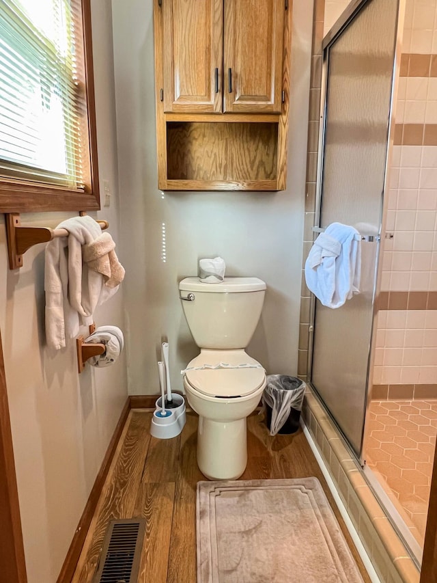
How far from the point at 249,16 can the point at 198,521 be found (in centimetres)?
215

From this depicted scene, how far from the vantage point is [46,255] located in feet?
3.39

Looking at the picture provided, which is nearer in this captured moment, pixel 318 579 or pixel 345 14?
pixel 318 579

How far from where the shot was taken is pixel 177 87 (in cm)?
181

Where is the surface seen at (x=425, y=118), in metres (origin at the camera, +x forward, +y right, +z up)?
(2.06, 1.09, 0.91)

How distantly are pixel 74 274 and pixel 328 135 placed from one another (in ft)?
4.91

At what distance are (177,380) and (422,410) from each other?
1419 mm

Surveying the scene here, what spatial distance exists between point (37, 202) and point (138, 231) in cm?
112

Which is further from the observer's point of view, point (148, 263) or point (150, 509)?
point (148, 263)

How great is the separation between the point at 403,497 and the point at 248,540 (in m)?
0.64

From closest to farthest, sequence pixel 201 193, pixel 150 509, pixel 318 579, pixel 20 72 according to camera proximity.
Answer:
pixel 20 72 → pixel 318 579 → pixel 150 509 → pixel 201 193

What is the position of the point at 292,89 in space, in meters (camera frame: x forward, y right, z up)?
(2.04, 0.39, 1.05)

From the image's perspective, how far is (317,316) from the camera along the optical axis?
7.13 feet

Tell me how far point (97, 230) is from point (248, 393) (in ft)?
2.96

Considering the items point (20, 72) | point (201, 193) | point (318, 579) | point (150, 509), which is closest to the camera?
point (20, 72)

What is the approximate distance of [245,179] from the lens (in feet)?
6.86

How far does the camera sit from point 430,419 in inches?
84.4

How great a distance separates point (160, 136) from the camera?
1872 millimetres

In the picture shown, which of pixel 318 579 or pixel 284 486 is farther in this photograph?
pixel 284 486

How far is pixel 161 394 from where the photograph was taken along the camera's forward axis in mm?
2236

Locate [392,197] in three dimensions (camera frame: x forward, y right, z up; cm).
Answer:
(215, 95, 51)

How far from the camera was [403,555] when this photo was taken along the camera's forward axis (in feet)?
3.73

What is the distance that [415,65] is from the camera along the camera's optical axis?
2.02 metres
